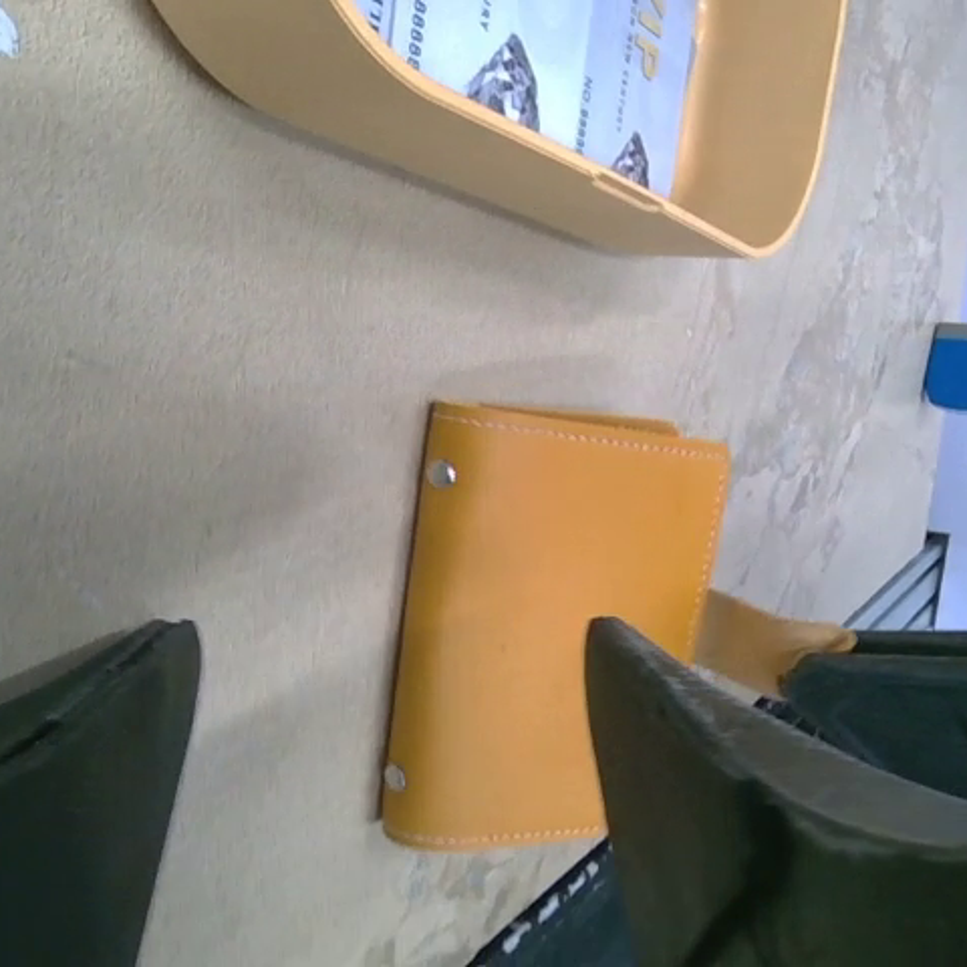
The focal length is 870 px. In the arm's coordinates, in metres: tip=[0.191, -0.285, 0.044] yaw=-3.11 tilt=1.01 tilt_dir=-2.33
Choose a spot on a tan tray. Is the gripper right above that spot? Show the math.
Tan tray: pixel (293, 51)
Where the gripper would land: (263, 596)
Offset right in the picture: about -0.018 m (as if seen from straight overhead; perspective puts the point's pixel right of the landing spot)
Offset up in the picture: about 0.090 m
Picture right, in the arm's axes = (cos(yaw), sin(yaw)) = (cos(-3.11), sin(-3.11)) = (-1.000, -0.032)
Picture up, in the arm's axes = (-sin(yaw), cos(yaw)) = (0.032, -1.000)
Move = offset right * picture right + offset up * picture up = -0.018 * (-1.000, -0.032) + 0.090 * (0.032, -1.000) = (0.021, -0.089) m
Target = tip + move = (0.191, -0.285) + (0.021, -0.089) = (0.212, -0.374) m
Length of the move = sqrt(0.021^2 + (-0.089)^2) = 0.091 m
Lined up (within 0.02 m)? 0.091 >= 0.02, so no
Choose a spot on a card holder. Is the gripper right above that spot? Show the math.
Card holder: pixel (573, 498)
Where the gripper would land: (263, 596)
Offset right in the picture: about 0.066 m
Offset up in the picture: about 0.014 m
Picture right, in the arm's axes = (cos(yaw), sin(yaw)) = (cos(-3.11), sin(-3.11)) = (-1.000, -0.032)
Picture up, in the arm's axes = (-sin(yaw), cos(yaw)) = (0.032, -1.000)
Move = offset right * picture right + offset up * picture up = 0.066 * (-1.000, -0.032) + 0.014 * (0.032, -1.000) = (-0.066, -0.016) m
Target = tip + move = (0.191, -0.285) + (-0.066, -0.016) = (0.125, -0.301) m
Length of the move = sqrt((-0.066)^2 + (-0.016)^2) = 0.068 m
Lined up (within 0.02 m)? 0.068 >= 0.02, so no
